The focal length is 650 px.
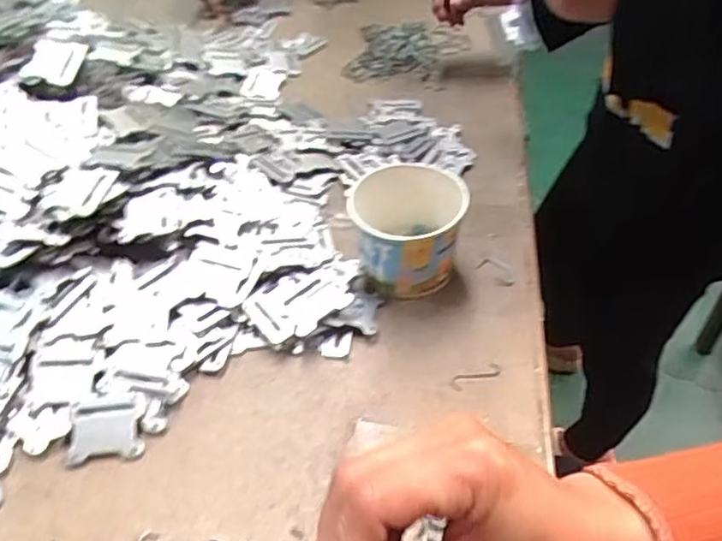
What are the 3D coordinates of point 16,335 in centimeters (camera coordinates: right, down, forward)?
(-25.2, 4.8, 47.3)

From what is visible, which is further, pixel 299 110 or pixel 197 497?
pixel 299 110

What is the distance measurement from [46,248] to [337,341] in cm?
23.2

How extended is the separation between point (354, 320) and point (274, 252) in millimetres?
89

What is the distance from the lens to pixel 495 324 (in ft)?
1.686

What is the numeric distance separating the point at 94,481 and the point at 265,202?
0.271 m

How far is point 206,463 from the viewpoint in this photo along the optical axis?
1.413 feet

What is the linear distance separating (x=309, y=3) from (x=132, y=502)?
0.739 metres

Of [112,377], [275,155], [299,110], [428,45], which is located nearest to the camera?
[112,377]

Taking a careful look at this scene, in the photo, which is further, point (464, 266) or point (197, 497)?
point (464, 266)

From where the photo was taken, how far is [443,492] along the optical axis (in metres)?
0.215

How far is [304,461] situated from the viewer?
16.97 inches

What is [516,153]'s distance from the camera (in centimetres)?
68.2

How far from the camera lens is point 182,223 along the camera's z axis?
1.732 feet

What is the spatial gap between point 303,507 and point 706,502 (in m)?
0.238

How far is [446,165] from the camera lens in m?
0.665

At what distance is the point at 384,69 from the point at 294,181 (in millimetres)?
262

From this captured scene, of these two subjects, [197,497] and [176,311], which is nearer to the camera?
[197,497]

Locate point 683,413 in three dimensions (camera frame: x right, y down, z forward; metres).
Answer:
(0.684, 0.303, 1.372)

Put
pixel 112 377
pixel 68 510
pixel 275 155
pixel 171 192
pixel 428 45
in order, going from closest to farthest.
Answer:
pixel 68 510 → pixel 112 377 → pixel 171 192 → pixel 275 155 → pixel 428 45

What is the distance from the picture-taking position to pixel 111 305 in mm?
493

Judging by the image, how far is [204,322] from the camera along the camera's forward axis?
1.627 ft

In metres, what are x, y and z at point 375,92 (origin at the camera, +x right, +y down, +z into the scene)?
(0.017, -0.206, 0.749)
